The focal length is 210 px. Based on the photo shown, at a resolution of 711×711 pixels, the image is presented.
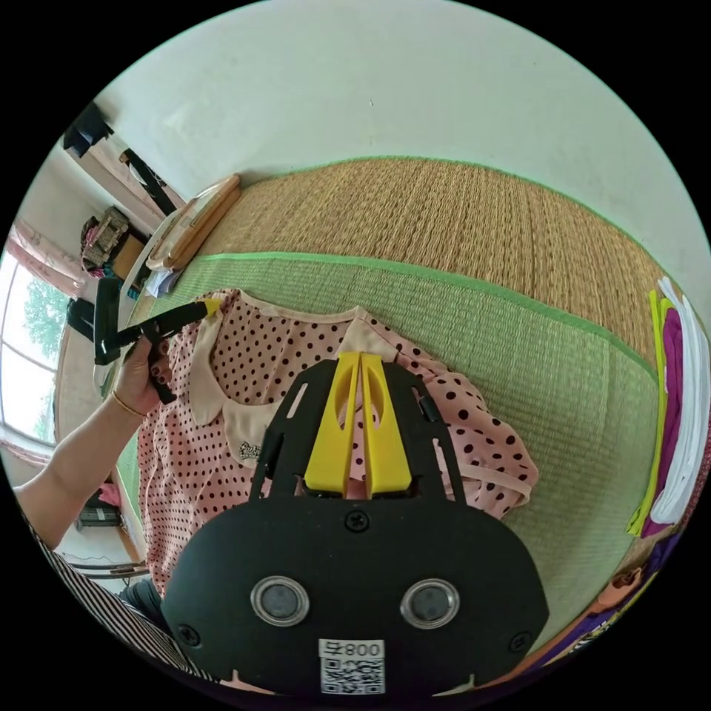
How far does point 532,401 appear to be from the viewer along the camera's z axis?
0.495 feet

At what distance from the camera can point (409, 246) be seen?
9.16 inches

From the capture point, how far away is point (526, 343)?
6.53 inches

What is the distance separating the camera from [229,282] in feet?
1.07

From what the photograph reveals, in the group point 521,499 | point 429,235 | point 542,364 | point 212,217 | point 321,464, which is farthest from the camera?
point 212,217

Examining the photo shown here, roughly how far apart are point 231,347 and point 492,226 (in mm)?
402

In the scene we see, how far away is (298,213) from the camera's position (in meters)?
0.32

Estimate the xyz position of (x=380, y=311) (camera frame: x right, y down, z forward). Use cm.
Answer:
(2.4, -5.3, 22.0)

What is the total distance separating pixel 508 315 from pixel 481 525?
0.20 meters

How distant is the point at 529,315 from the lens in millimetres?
170

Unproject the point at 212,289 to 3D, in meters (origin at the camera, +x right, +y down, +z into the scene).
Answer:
(-0.288, -0.139, 0.342)

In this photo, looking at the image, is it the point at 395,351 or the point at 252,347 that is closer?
the point at 395,351

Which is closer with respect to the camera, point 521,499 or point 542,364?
point 521,499

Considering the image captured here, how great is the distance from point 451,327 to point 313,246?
0.749 feet

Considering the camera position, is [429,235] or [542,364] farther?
[429,235]

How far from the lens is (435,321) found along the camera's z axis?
200mm

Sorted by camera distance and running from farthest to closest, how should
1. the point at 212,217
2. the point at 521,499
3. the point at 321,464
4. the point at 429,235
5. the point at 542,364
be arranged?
1. the point at 212,217
2. the point at 429,235
3. the point at 542,364
4. the point at 521,499
5. the point at 321,464

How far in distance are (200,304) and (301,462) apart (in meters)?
0.33

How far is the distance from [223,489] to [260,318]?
0.811 ft

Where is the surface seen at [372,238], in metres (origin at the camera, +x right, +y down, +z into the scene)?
(0.020, -0.163, 0.252)

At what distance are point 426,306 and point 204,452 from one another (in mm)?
364

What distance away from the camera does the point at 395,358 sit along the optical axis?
19.1 centimetres

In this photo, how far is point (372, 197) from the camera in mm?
277
